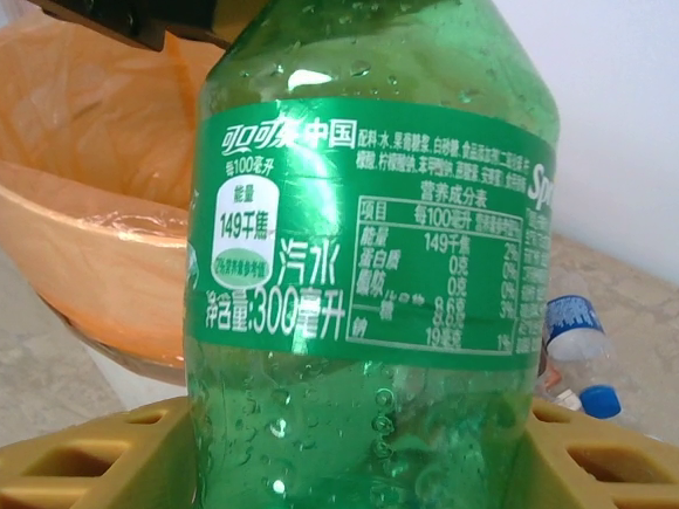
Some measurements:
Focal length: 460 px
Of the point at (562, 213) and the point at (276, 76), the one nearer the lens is the point at (276, 76).
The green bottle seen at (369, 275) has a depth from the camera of 0.06 metres.
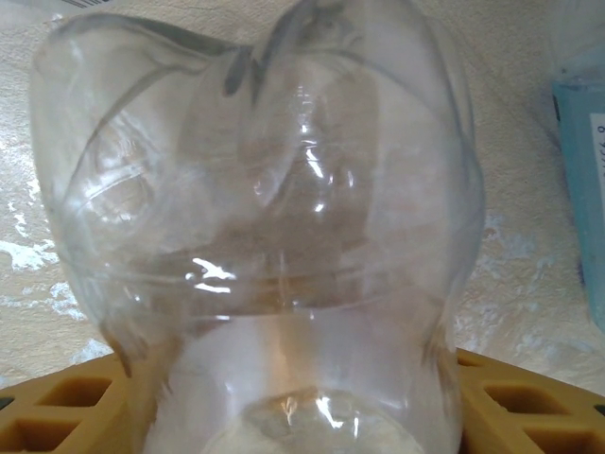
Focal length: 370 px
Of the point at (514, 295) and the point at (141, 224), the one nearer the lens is the point at (141, 224).
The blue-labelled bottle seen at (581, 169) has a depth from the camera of 0.09 metres.
